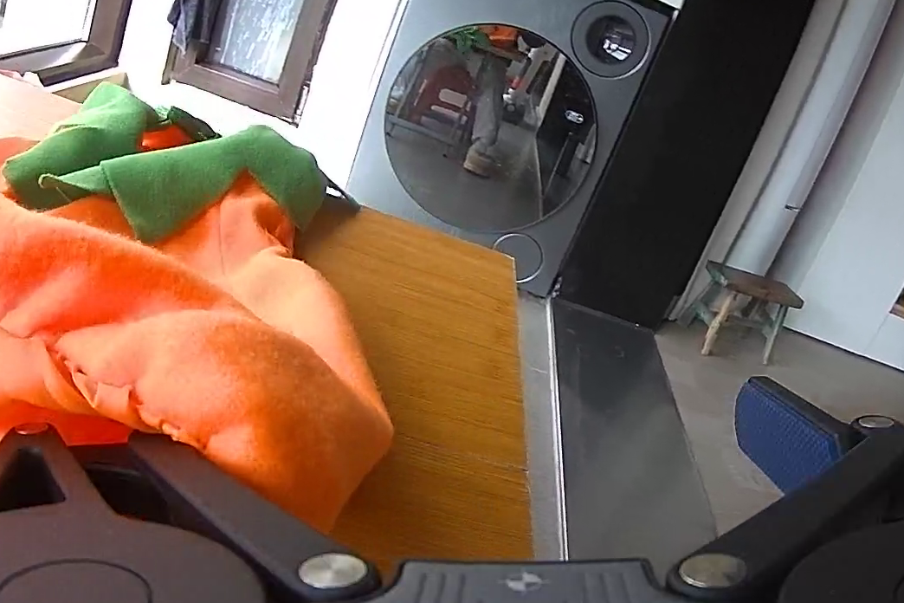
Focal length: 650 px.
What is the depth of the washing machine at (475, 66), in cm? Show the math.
Physical size ≈ 59.2 cm
Endpoints: (394, 30), (620, 132)
Size in the image = √((620 - 394)² + (132 - 30)²) = 248 px
Depth = focal length × physical size / size in the image = 650 × 59.2 / 248 = 155.2 cm
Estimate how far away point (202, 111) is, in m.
1.588
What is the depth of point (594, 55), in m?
1.463
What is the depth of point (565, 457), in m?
1.084
